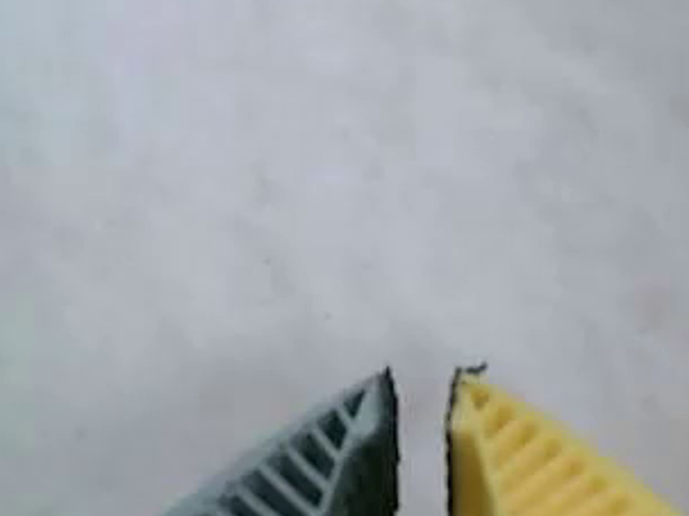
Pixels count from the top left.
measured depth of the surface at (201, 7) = 8.7 in
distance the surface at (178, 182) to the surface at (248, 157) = 0.6 in
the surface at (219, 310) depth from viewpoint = 7.6 in
